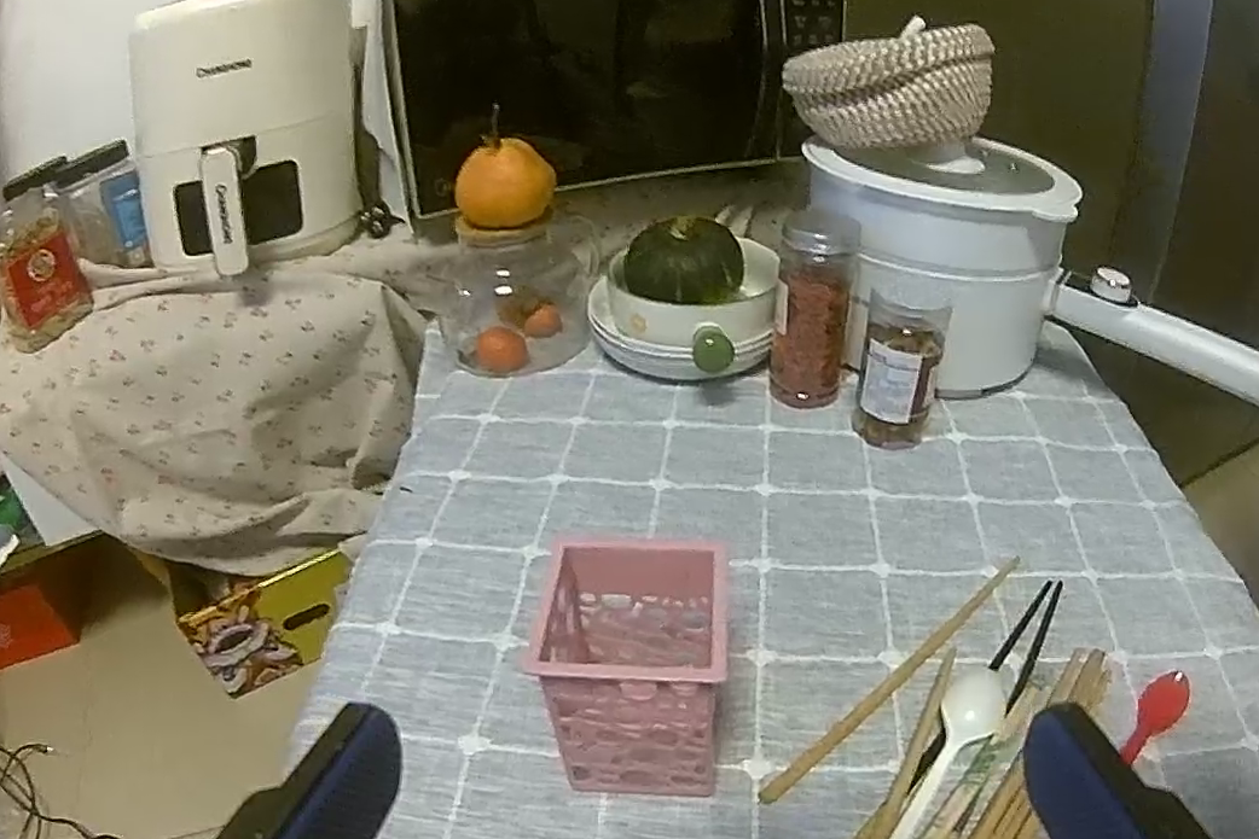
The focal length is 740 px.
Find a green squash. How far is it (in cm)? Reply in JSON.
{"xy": [684, 257], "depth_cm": 56.7}
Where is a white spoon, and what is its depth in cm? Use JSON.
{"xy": [973, 704], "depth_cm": 35.1}
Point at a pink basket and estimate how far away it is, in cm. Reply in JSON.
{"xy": [631, 634], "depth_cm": 34.9}
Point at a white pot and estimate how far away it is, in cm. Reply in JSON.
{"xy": [967, 225], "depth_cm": 47.7}
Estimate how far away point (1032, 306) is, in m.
0.538
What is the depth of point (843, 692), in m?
0.376
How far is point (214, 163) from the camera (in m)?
0.469
